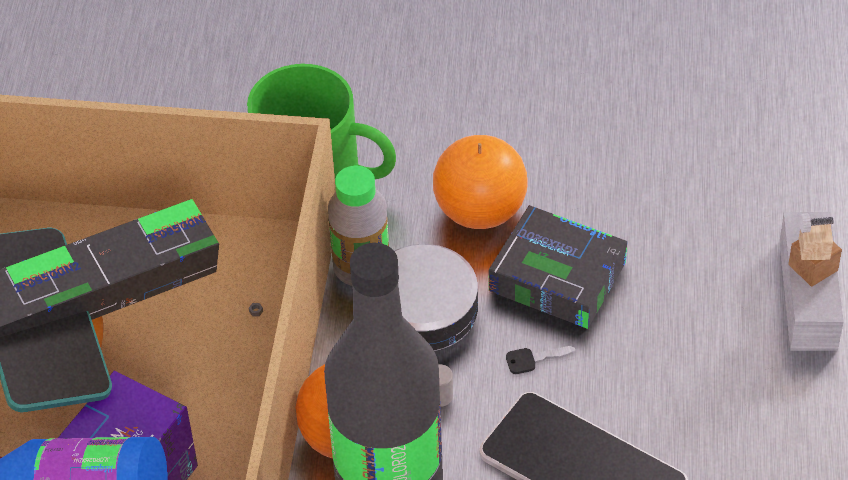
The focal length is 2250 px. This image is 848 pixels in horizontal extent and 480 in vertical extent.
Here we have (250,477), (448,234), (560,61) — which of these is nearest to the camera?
(250,477)

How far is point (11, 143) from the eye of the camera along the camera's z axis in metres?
1.780

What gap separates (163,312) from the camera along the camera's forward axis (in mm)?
1755

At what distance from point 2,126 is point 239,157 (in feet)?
0.618

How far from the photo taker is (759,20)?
1944 mm

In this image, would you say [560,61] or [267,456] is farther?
[560,61]

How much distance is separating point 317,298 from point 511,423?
18.3cm

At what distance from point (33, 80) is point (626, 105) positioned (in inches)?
19.89

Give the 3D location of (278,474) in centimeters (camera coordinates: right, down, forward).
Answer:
(-10.4, 16.8, 160.8)

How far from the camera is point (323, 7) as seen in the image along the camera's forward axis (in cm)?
196.8

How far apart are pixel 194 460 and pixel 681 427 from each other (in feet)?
1.188

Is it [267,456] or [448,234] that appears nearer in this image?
[267,456]

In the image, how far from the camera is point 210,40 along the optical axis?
1946 mm

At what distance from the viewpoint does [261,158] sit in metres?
1.756

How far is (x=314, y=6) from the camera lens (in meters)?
1.969

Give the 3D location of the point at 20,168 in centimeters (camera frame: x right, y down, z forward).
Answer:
(-32.3, -5.7, 180.2)

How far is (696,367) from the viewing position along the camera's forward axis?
1711 millimetres
